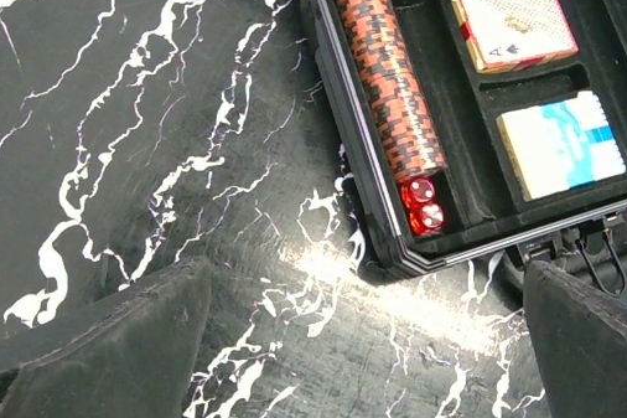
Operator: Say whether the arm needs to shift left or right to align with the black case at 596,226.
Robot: right
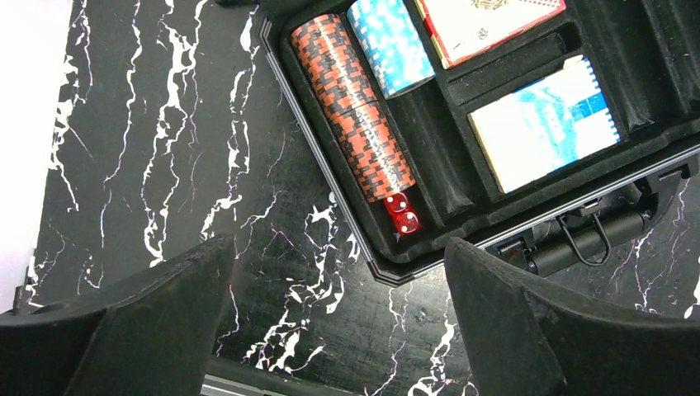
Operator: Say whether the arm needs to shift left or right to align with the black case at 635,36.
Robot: right
